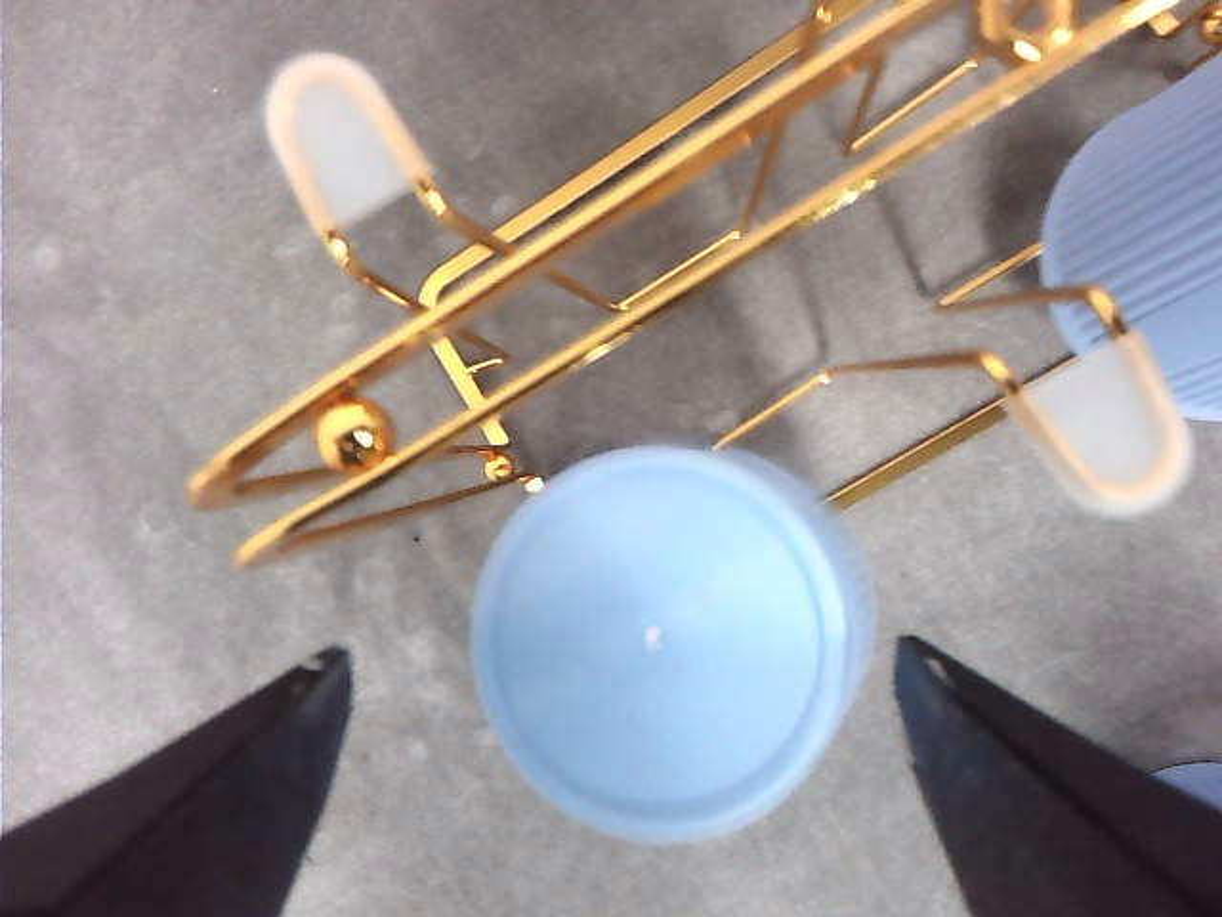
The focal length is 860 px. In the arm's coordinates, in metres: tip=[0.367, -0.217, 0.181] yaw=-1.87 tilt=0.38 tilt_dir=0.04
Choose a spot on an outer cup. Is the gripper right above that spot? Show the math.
Outer cup: pixel (673, 631)
Going straight down, the gripper lands at: (638, 656)
Error right in the picture ≈ 0.005 m
Error up in the picture ≈ 0.004 m
Picture right, in the arm's axes = (cos(yaw), sin(yaw)) = (cos(-1.87), sin(-1.87)) = (-0.295, -0.956)
Picture up, in the arm's axes = (-sin(yaw), cos(yaw)) = (0.956, -0.295)
Move = error right × picture right + error up × picture up = 0.005 × (-0.295, -0.956) + 0.004 × (0.956, -0.295) = (0.002, -0.006) m
Target = tip + move = (0.367, -0.217) + (0.002, -0.006) = (0.369, -0.223) m
Distance to move = √(0.002² + (-0.006)²) = 0.006 m
Lined up (within 0.02 m)? 0.006 < 0.02, so yes
